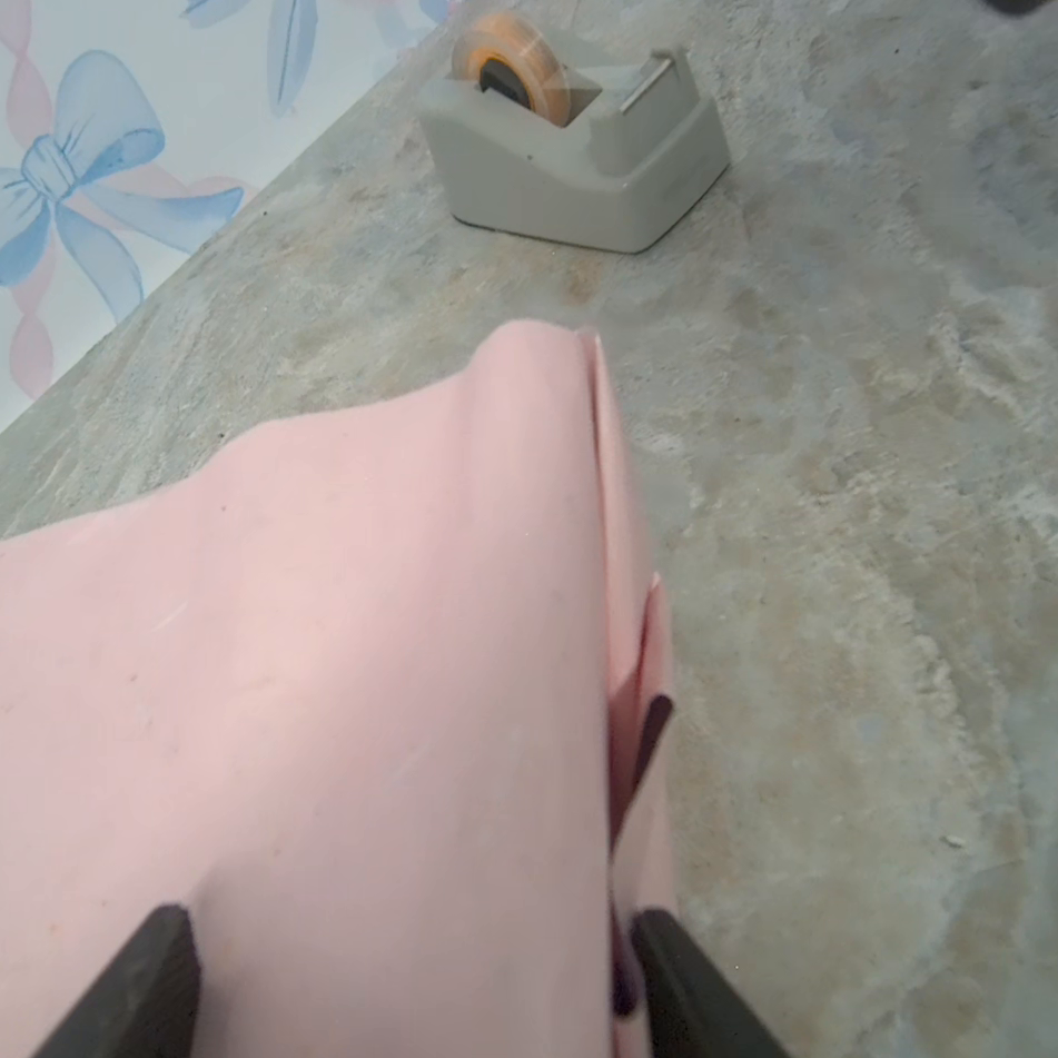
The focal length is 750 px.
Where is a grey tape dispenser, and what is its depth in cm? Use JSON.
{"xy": [577, 158], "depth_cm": 25.5}
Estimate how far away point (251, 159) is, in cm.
49.5
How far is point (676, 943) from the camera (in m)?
0.085
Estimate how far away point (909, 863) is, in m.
0.126
